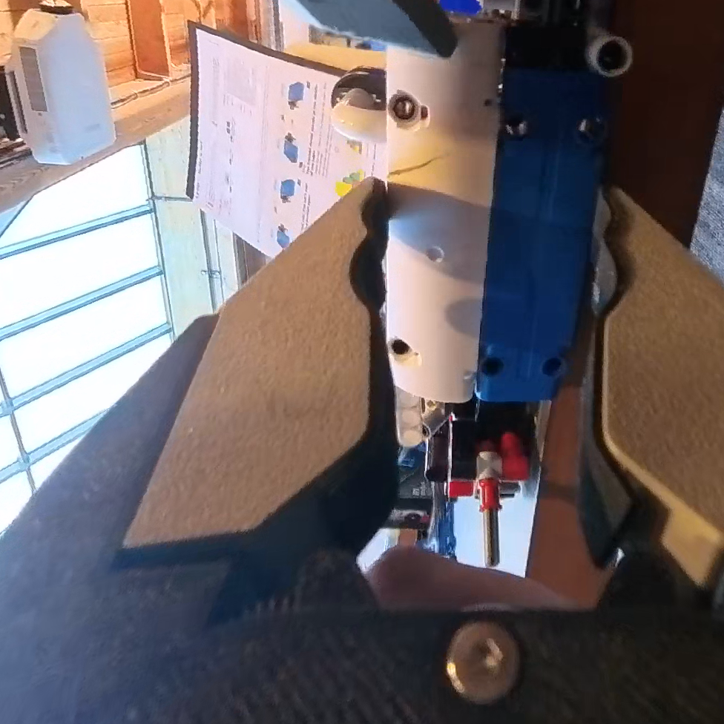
i need the depth for pixel (197, 568)
In cm, please. Answer in JSON.

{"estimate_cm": 7.1}

From the camera, how far is pixel (700, 230)? In cm, please. Answer in JSON.

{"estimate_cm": 137.3}

Please report the distance between the lens and pixel (101, 74). In cm, please. Answer in JSON.

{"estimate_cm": 348.1}

Checking: how far is pixel (197, 568) from pixel (101, 74)? In cm, please. Answer in JSON.

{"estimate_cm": 403.6}

Estimate how far pixel (517, 38) lies from pixel (394, 423) in the physical scene. In cm, please. Answer in JSON.

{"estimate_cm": 8.2}

How far are pixel (700, 230) and pixel (674, 125) from each other? In cm, please. Answer in JSON.

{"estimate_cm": 151.5}

Tell me how far into the scene pixel (517, 38) sits, measured from the camera. In cm, please. Answer in JSON.

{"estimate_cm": 10.9}

I'm checking: pixel (674, 125) further than 20 cm from the camera? Answer in JSON.

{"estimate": false}

